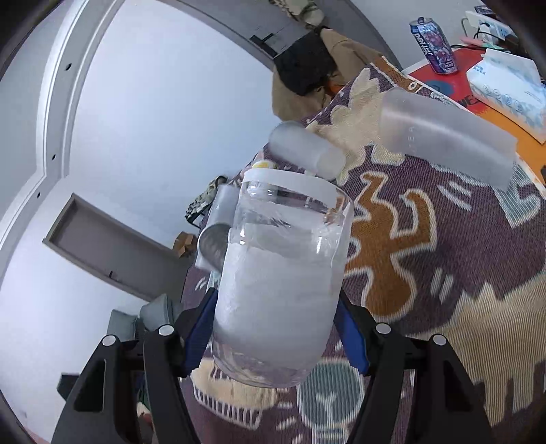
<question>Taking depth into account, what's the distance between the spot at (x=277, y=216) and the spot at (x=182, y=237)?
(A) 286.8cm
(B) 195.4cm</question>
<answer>A</answer>
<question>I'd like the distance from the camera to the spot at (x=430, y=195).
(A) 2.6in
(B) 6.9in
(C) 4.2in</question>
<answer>B</answer>
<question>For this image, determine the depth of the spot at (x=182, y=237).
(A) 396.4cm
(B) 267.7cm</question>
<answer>B</answer>
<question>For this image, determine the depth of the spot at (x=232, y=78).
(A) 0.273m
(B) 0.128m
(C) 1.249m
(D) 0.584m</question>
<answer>C</answer>
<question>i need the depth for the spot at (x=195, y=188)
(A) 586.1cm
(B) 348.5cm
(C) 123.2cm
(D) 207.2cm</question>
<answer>D</answer>
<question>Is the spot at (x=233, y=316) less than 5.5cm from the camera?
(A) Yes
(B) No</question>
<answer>B</answer>
